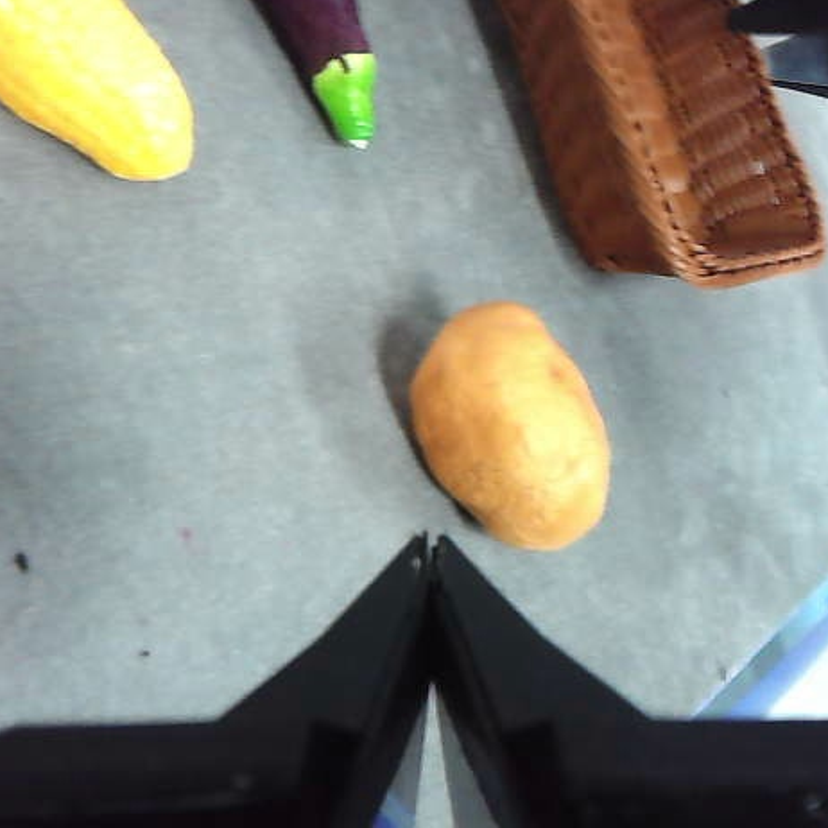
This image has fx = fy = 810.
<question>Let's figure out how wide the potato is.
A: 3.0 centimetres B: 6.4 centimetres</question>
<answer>B</answer>
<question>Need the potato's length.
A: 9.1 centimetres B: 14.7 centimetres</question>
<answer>A</answer>
